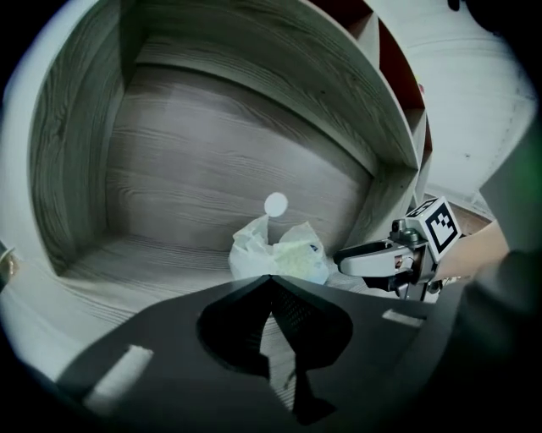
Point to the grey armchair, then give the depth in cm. There isn't a grey armchair in this view.
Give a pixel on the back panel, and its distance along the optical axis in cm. (212, 161), 17 centimeters
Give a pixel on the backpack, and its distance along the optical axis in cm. I don't see a backpack.
